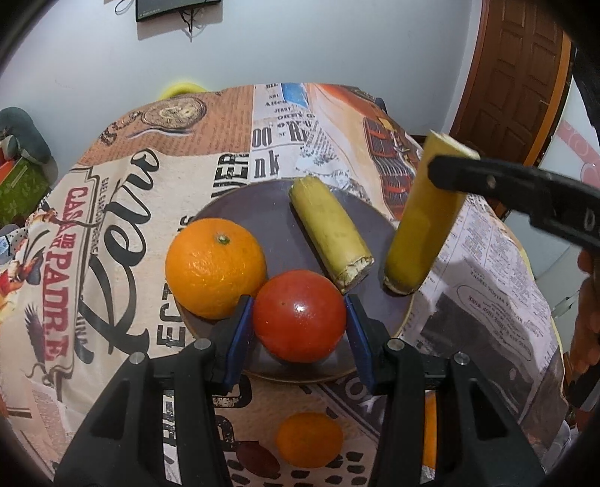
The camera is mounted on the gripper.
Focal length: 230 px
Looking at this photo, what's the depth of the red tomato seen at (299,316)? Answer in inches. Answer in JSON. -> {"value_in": 3.9}
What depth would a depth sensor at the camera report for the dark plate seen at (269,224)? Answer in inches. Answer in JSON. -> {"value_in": 8.3}
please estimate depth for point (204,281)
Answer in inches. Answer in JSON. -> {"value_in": 4.7}
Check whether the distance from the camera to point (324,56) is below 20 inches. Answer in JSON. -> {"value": false}
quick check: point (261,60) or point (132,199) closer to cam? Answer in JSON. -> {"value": "point (132,199)"}
